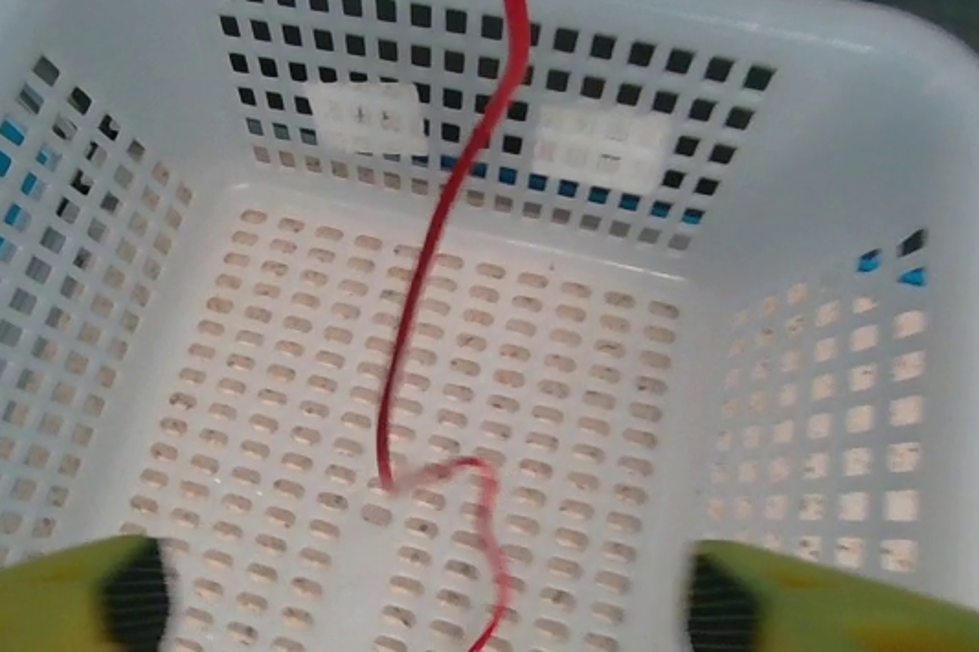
1. Estimate depth: the white basket at (x=114, y=292). No need to be exact.
Approximately 25 centimeters
2. Is the white basket at (x=114, y=292) on the left or right of the gripper as seen in the photo?
Left
